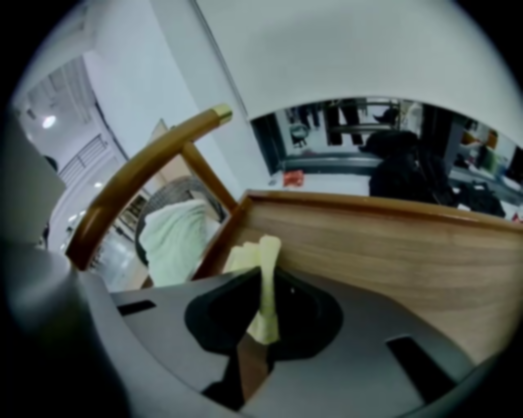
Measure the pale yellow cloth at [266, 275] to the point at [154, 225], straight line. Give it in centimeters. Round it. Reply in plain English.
About 65 cm.
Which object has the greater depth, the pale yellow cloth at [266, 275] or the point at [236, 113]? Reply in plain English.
The point at [236, 113], it's more distant.
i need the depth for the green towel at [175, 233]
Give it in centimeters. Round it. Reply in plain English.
It's roughly 43 cm from the lens.
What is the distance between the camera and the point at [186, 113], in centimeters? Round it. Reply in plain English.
Depth: 36 cm.
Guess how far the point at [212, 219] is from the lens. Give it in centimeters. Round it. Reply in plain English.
The camera is 55 cm from the point at [212, 219].
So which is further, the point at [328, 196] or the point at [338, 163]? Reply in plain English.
My answer is the point at [338, 163].
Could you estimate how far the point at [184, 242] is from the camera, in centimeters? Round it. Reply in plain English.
It's 39 cm away.
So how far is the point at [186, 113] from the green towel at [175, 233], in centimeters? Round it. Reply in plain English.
The distance is about 47 cm.
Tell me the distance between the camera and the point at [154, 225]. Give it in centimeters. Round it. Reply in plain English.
46 cm or so.
